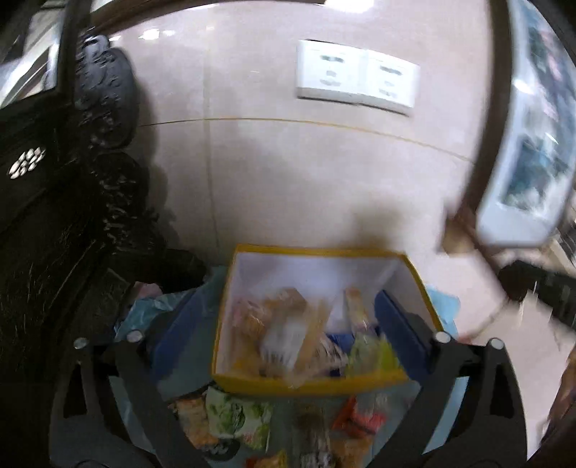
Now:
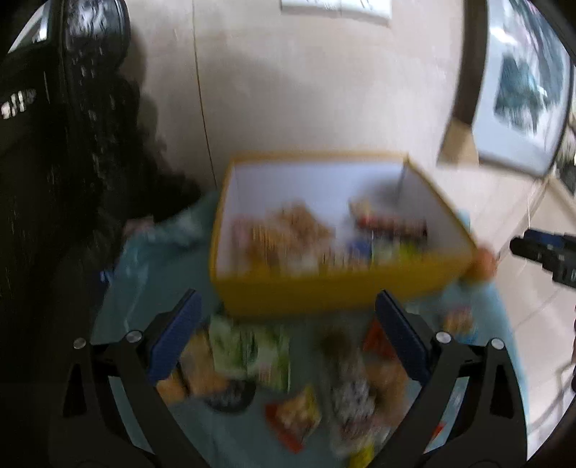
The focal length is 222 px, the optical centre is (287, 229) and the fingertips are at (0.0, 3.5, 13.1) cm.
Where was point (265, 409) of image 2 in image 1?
[246, 462]
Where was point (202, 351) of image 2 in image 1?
[199, 414]
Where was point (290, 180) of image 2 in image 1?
[289, 269]
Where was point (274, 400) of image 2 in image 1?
[254, 456]
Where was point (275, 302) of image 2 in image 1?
[263, 391]
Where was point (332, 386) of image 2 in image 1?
[301, 454]
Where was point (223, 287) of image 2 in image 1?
[220, 379]
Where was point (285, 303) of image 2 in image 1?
[270, 392]
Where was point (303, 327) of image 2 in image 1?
[285, 404]
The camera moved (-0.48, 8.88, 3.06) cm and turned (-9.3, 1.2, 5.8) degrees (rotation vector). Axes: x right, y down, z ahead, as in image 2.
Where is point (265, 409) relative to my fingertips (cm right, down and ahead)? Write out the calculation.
Same point in image 1: (246, 462)
Lens distortion: too large to triangulate
Depth by eye ≈ 18.5 cm
Right of the camera ≈ -2.4 cm
Down from the camera ≈ 20.1 cm
Offset = (right, down, depth) − fingertips = (-2.4, 20.1, 18.5) − (0.0, 3.5, 13.1) = (-2.4, 16.6, 5.4) cm
If I closed now, would that point be between the fingertips? no
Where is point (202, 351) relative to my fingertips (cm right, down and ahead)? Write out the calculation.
Same point in image 1: (199, 414)
Lens distortion: too large to triangulate
Depth by eye ≈ 21.0 cm
Right of the camera ≈ -9.6 cm
Down from the camera ≈ 13.8 cm
Offset = (right, down, depth) − fingertips = (-9.6, 13.8, 21.0) − (0.0, 3.5, 13.1) = (-9.6, 10.3, 7.9) cm
If I closed now, would that point be between the fingertips? no
